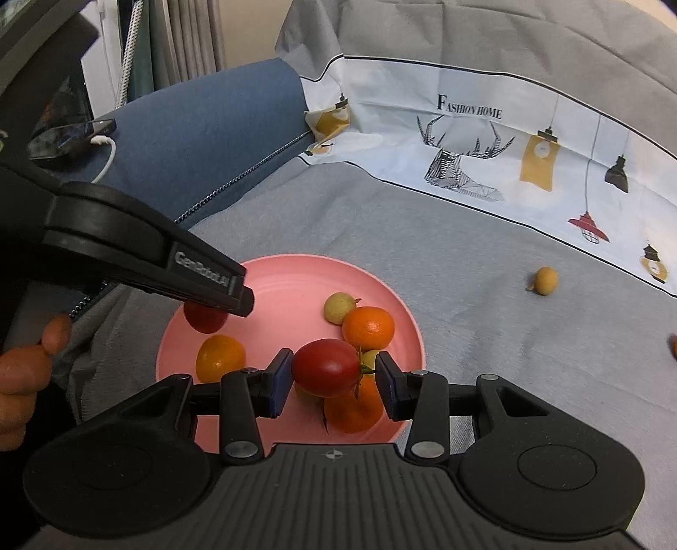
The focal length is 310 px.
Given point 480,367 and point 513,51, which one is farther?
point 513,51

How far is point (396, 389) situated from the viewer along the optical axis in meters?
0.098

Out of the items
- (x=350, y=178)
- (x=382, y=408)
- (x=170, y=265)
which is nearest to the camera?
(x=170, y=265)

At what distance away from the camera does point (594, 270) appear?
30.1 centimetres

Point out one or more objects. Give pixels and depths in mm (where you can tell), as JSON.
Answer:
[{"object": "pink plate", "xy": [296, 279], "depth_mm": 282}, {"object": "orange", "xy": [353, 413], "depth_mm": 181}, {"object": "yellow-green fruit", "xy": [546, 279], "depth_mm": 274}, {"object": "phone", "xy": [68, 138]}]

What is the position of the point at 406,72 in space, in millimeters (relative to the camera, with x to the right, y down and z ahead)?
(122, -365, 449)

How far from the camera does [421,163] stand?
456mm

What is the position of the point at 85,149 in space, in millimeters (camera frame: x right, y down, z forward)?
(-220, -117, 195)

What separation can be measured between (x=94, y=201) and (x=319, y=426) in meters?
0.184

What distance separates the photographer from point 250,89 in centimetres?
37.6

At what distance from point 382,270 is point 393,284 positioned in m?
0.022

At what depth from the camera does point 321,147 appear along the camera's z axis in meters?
0.505

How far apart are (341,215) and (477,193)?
20.7 cm

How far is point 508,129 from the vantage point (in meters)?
0.412

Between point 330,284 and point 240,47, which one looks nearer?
point 330,284

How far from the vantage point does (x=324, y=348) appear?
128 millimetres

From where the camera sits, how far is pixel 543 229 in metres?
0.357

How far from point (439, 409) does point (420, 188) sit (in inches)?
15.48
